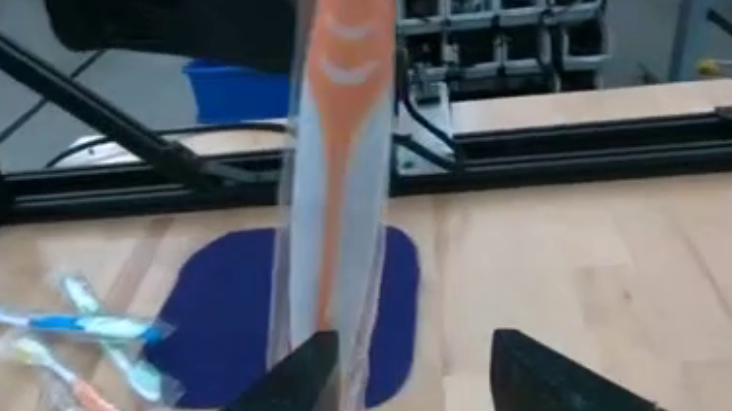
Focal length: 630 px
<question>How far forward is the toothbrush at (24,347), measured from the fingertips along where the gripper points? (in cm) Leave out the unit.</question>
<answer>30.6</answer>
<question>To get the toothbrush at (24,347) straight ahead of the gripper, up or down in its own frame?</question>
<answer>down</answer>
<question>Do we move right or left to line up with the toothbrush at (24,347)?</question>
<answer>left</answer>
